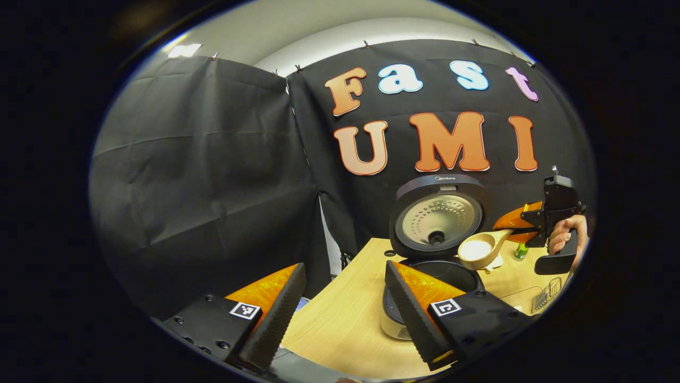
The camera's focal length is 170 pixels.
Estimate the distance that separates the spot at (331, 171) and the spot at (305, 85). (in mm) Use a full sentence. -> The distance separating the spot at (331, 171) and the spot at (305, 85) is roughly 786 mm.
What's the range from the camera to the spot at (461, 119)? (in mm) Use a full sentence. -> In this image, the depth of the spot at (461, 119) is roughly 562 mm.
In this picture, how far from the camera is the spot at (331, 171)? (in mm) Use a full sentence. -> From the lens, the spot at (331, 171) is about 1113 mm away.
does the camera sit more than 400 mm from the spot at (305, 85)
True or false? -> True.
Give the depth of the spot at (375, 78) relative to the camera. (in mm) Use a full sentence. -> Measured from the camera, the spot at (375, 78) is 749 mm away.
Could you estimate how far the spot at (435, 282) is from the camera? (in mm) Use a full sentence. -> Seen from the camera, the spot at (435, 282) lies at a depth of 93 mm.
